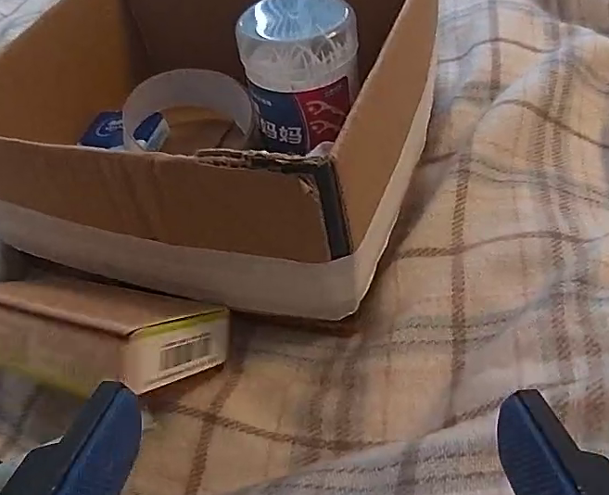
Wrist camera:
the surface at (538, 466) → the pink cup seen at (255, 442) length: pink cup not found
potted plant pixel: not in the image
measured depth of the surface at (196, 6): 356 millimetres
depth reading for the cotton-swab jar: 282 millimetres
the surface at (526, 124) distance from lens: 296 millimetres
